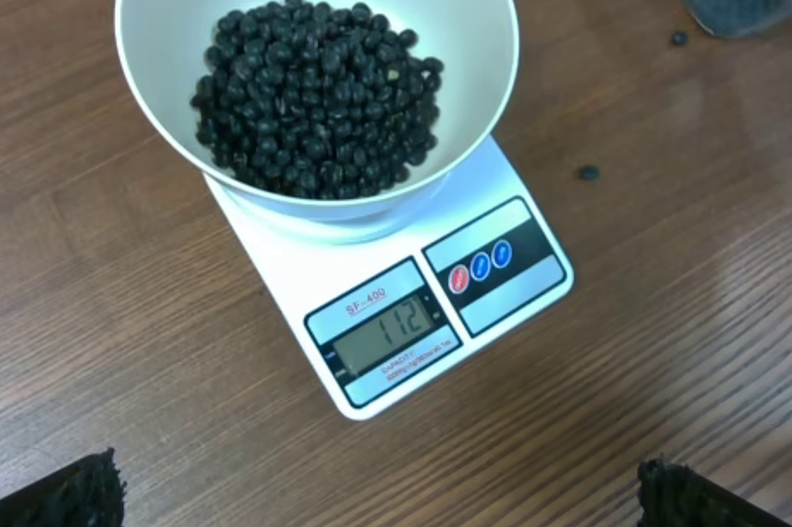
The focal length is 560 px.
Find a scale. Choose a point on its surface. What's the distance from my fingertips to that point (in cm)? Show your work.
Where the fingertips would meet: pixel (387, 489), depth ≈ 9.5 cm
Scale: pixel (401, 287), depth ≈ 29.6 cm
Ahead = object depth - fingertip depth = 29.6 - 9.5 = 20.1 cm
Right of the fingertips ≈ 0.5 cm
Down from the fingertips ≈ -3.6 cm
Total distance = sqrt(ahead^2 + right^2 + down^2) = sqrt(20.1^2 + 0.5^2 + (-3.6)^2) = 20.4 cm
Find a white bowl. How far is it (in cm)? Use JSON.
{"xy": [457, 12], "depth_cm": 27.6}
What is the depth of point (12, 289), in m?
0.29
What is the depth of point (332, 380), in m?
0.28
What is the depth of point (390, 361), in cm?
29.1
